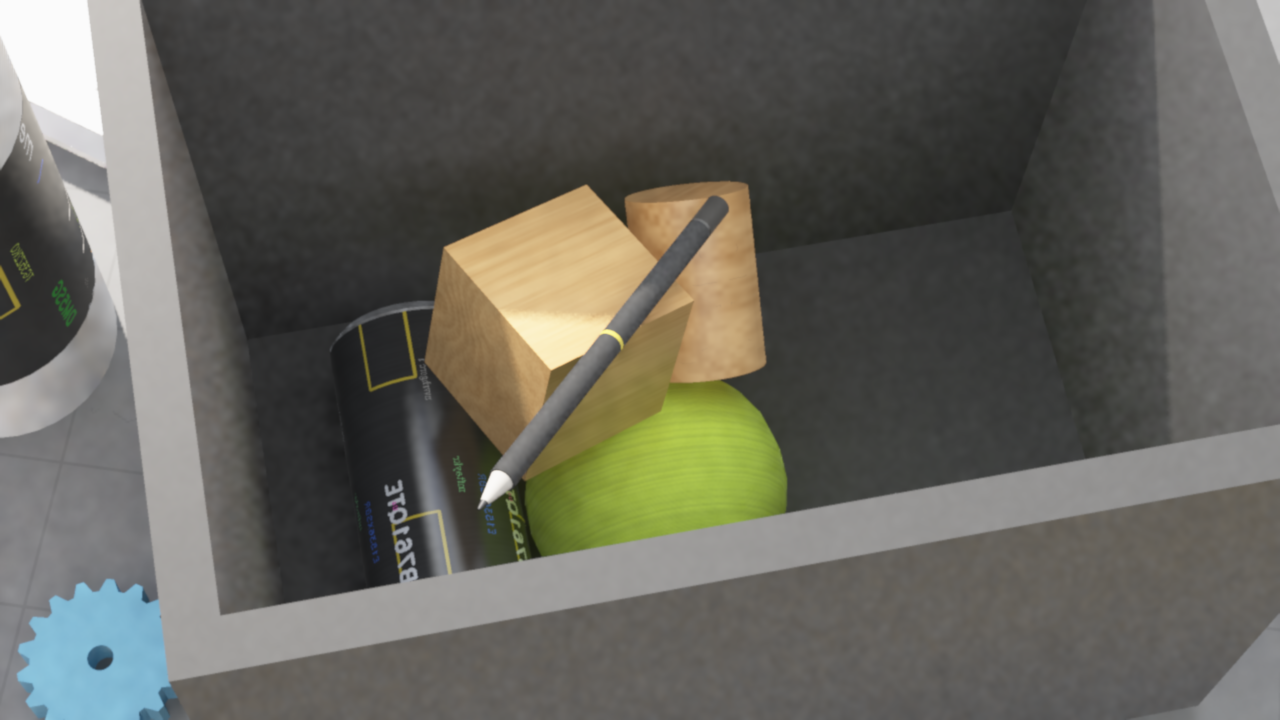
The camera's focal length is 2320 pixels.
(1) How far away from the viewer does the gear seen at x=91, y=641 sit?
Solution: 744 mm
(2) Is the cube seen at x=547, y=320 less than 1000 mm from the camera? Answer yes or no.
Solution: yes
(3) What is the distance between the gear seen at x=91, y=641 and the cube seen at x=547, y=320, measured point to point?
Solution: 204 mm
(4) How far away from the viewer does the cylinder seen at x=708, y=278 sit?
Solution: 691 mm
